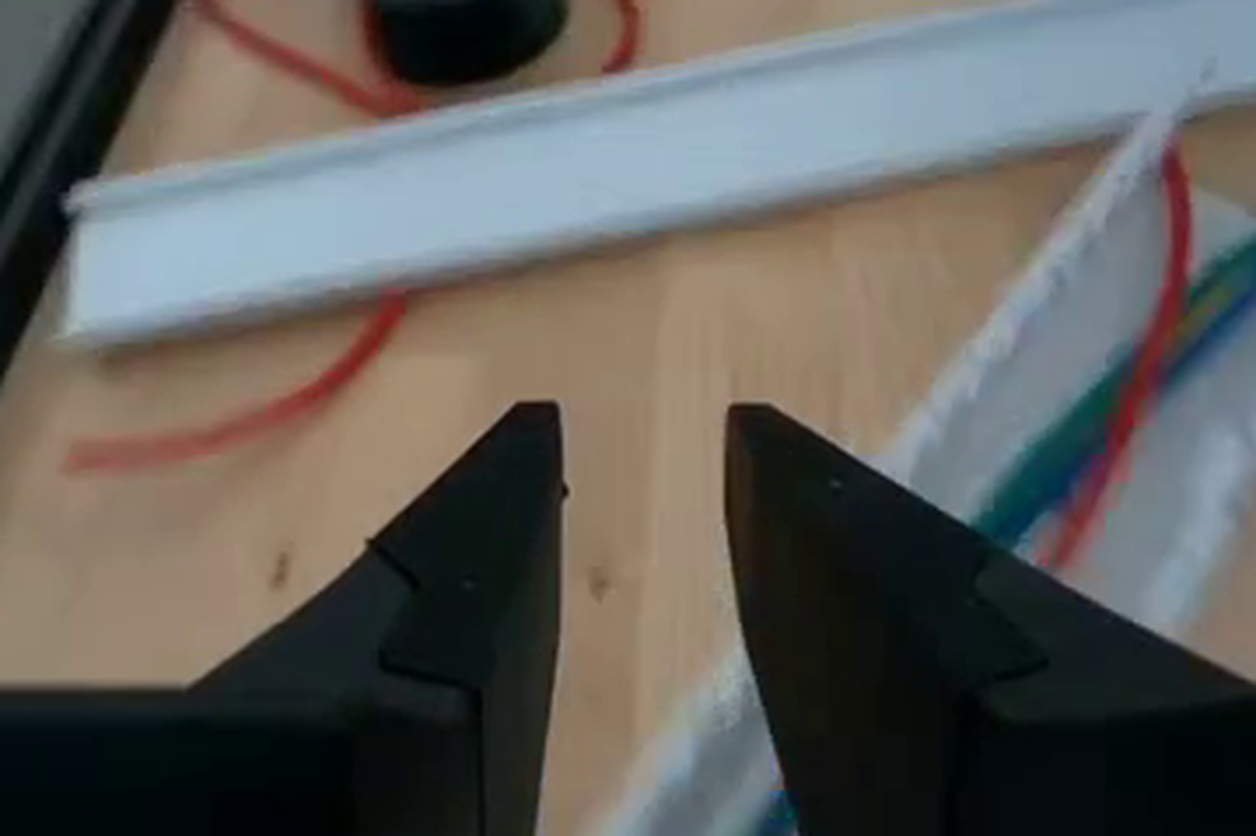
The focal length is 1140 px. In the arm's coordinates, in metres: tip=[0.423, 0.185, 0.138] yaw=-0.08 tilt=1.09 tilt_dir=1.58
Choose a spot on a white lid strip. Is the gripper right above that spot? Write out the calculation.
White lid strip: at (757, 141)
Where the gripper would land: (719, 816)
Offset right in the image ≈ 0.025 m
Offset up in the image ≈ 0.171 m
Image right, in the arm's axes = (cos(yaw), sin(yaw)) = (cos(-0.08), sin(-0.08)) = (0.997, -0.080)
Image up, in the arm's axes = (-sin(yaw), cos(yaw)) = (0.080, 0.997)
Move = offset right × image right + offset up × image up = 0.025 × (0.997, -0.080) + 0.171 × (0.080, 0.997) = (0.039, 0.168) m
Target = tip + move = (0.423, 0.185) + (0.039, 0.168) = (0.462, 0.353) m
Distance to move = √(0.039² + 0.168²) = 0.172 m
Lined up (within 0.02 m)? 0.172 ≥ 0.02, so no
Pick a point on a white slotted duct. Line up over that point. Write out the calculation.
White slotted duct: at (1072, 372)
Where the gripper would land: (719, 816)
Offset right in the image ≈ 0.088 m
Offset up in the image ≈ 0.092 m
Image right, in the arm's axes = (cos(yaw), sin(yaw)) = (cos(-0.08), sin(-0.08)) = (0.997, -0.080)
Image up, in the arm's axes = (-sin(yaw), cos(yaw)) = (0.080, 0.997)
Move = offset right × image right + offset up × image up = 0.088 × (0.997, -0.080) + 0.092 × (0.080, 0.997) = (0.095, 0.085) m
Target = tip + move = (0.423, 0.185) + (0.095, 0.085) = (0.518, 0.270) m
Distance to move = √(0.095² + 0.085²) = 0.127 m
Lined up to begin with (within 0.02 m)? 0.127 ≥ 0.02, so no
